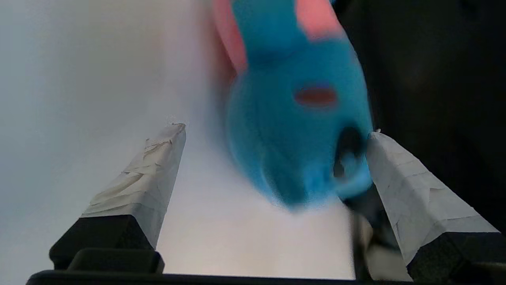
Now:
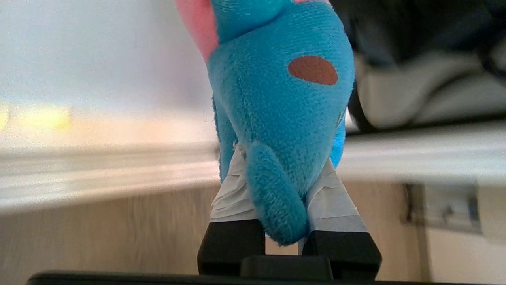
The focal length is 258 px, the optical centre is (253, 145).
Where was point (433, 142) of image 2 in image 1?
out of view
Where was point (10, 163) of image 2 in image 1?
out of view
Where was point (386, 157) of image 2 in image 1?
out of view
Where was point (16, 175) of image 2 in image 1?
out of view
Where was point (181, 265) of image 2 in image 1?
out of view
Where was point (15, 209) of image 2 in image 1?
out of view
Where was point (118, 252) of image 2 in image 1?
out of view
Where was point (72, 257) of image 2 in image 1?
out of view
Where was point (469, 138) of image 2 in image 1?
out of view
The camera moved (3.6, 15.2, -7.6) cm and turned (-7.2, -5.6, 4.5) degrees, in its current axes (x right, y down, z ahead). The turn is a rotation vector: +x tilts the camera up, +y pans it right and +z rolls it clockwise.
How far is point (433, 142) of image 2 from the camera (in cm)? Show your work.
Same point in image 1: out of view, so can't triangulate
Depth ≈ 34.8 cm
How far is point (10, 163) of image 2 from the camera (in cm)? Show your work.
Same point in image 1: out of view, so can't triangulate
Depth ≈ 46.6 cm
